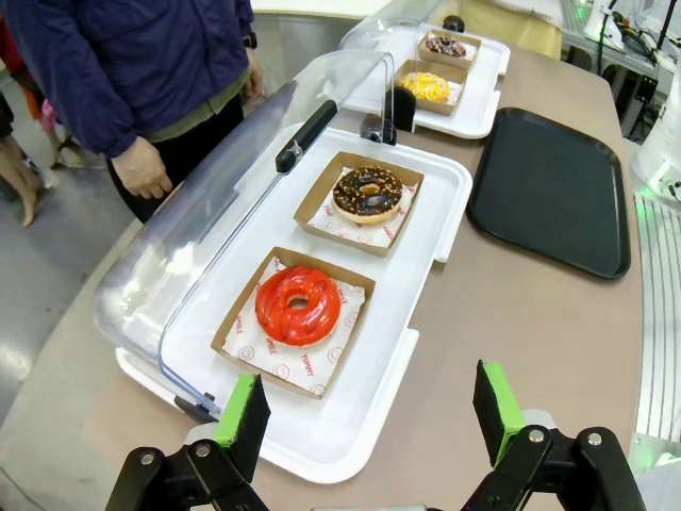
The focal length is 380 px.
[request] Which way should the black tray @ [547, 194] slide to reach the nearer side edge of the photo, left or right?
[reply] right
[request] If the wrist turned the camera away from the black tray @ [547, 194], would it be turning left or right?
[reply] left
